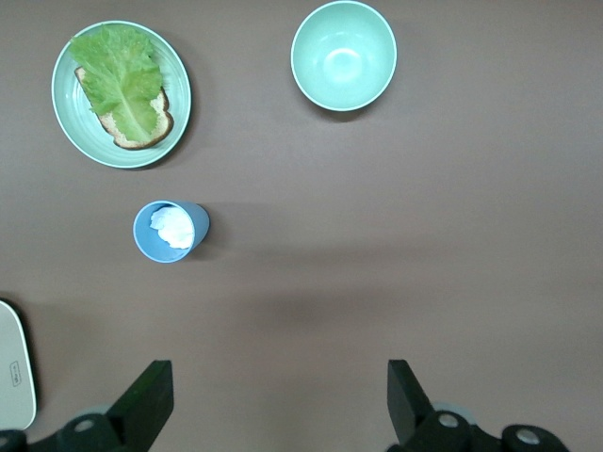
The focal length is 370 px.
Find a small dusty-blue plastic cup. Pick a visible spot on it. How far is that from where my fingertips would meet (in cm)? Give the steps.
Where the fingertips would meet: pixel (281, 368), depth ≈ 16.4 cm
Small dusty-blue plastic cup: pixel (154, 247), depth ≈ 50.5 cm
Ahead = object depth − fingertip depth = 50.5 − 16.4 = 34.1 cm
Right of the fingertips ≈ -19.8 cm
Down from the fingertips ≈ -3.9 cm
Straight-line distance = √(ahead² + right² + down²) = √(34.1² + (-19.8)² + (-3.9)²) = 39.6 cm
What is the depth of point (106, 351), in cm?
60.4
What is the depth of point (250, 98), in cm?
53.4
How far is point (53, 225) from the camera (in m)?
0.574
